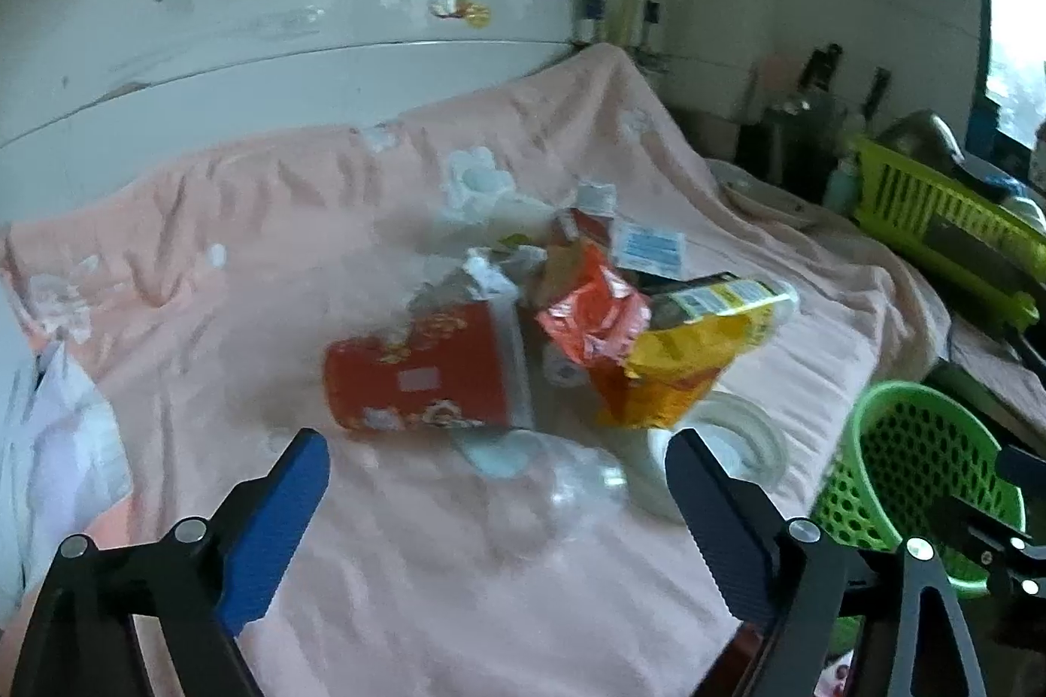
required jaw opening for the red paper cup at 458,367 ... 0.063 m.
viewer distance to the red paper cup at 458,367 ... 0.248 m.
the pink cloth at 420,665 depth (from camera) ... 0.161 m.
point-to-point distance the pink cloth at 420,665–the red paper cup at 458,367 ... 0.157 m.
